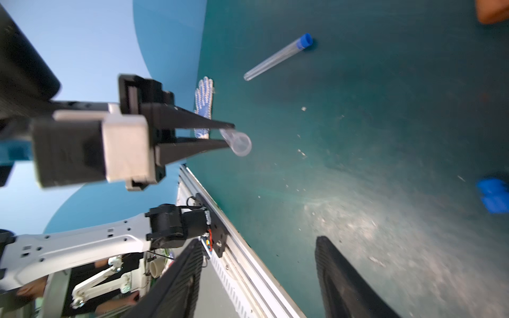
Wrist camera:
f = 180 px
Prompt: fingertips to the blue stopper @ <305, 41> under 530 millimetres?
Response: yes

